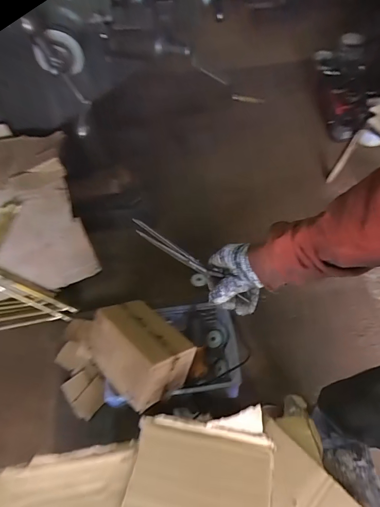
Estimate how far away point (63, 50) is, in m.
0.600
